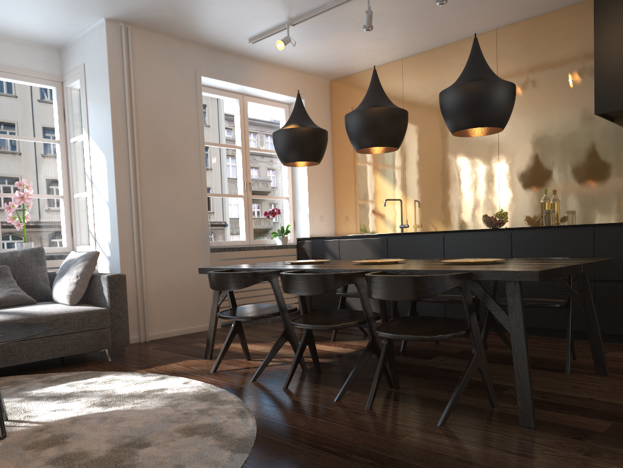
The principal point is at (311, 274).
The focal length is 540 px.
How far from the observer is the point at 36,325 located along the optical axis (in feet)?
8.83

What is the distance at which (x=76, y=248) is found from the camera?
17.3 feet

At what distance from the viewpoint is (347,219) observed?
656cm

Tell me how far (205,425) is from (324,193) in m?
4.44

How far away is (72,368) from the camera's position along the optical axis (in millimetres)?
3855

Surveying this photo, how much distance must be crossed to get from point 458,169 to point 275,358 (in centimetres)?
289

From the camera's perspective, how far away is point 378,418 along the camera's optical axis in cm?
252

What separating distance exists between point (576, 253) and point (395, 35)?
2.69 meters

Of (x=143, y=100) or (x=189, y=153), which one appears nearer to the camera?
(x=143, y=100)

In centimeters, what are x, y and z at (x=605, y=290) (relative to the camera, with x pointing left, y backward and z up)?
(-217, -398, -12)

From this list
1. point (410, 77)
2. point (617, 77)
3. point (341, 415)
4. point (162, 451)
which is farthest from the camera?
point (410, 77)

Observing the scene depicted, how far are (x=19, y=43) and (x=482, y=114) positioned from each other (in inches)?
172

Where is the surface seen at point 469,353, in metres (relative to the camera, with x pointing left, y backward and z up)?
(-1.13, -3.84, -0.56)

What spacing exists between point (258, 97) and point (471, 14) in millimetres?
2419

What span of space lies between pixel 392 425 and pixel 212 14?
3.78 m

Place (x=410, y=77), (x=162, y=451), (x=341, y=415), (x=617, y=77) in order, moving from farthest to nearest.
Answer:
(x=410, y=77), (x=617, y=77), (x=341, y=415), (x=162, y=451)

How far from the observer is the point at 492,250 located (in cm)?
456

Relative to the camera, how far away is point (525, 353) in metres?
2.36

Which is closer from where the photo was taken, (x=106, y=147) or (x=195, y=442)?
(x=195, y=442)

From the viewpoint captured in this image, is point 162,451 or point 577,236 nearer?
point 162,451

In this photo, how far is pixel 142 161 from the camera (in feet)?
15.8

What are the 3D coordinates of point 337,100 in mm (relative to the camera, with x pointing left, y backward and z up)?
(-314, -6535, 2113)

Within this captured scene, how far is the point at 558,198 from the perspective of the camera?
4.83 metres
